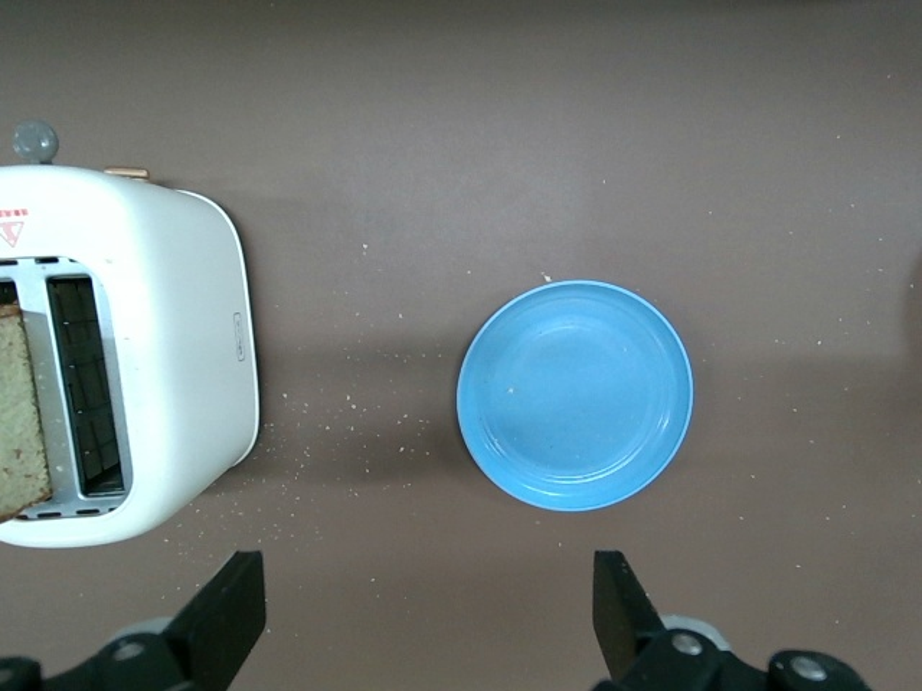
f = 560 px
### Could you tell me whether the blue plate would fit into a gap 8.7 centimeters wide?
No

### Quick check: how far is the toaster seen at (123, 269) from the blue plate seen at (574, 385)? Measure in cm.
Somewhere around 34.2 centimeters.

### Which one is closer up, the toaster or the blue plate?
The toaster, it seems.

